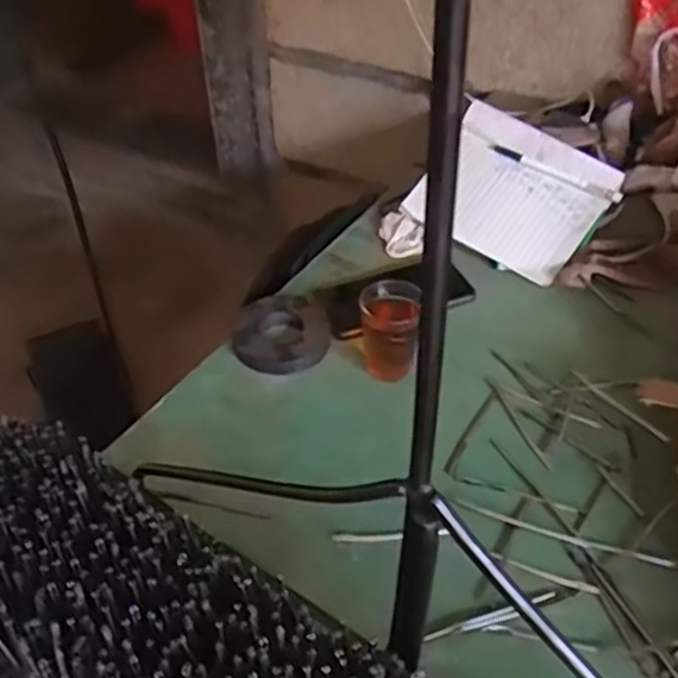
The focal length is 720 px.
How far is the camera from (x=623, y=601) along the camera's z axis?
0.514 metres

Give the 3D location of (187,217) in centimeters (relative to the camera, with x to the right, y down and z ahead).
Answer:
(-35.0, -28.1, 164.9)

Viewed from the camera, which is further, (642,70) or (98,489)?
(642,70)

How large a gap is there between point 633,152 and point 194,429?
697 millimetres

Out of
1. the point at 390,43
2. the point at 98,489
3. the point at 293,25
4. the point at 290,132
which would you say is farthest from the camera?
the point at 290,132

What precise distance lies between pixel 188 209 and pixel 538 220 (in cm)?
101.9

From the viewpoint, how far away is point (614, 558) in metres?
0.540

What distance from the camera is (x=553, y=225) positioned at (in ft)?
2.683

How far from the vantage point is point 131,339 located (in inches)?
67.38

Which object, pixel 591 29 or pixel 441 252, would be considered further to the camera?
pixel 591 29

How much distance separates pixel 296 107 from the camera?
4.677ft

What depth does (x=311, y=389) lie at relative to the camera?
670 millimetres

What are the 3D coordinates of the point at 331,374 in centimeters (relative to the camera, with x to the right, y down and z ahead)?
(-0.7, 3.4, 68.4)

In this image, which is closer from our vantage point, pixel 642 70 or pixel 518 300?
pixel 518 300

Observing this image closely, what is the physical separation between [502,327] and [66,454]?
443 millimetres

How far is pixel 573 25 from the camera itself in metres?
1.043

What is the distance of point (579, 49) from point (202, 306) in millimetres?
1023

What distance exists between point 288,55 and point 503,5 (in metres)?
0.442

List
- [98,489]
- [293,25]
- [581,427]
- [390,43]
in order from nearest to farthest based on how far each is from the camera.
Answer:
1. [98,489]
2. [581,427]
3. [390,43]
4. [293,25]

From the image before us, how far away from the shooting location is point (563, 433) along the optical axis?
0.626 m

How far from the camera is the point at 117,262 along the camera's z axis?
164.0 cm

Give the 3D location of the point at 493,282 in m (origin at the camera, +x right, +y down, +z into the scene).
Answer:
(0.168, -0.062, 0.780)

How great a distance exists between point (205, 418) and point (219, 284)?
1.124 m
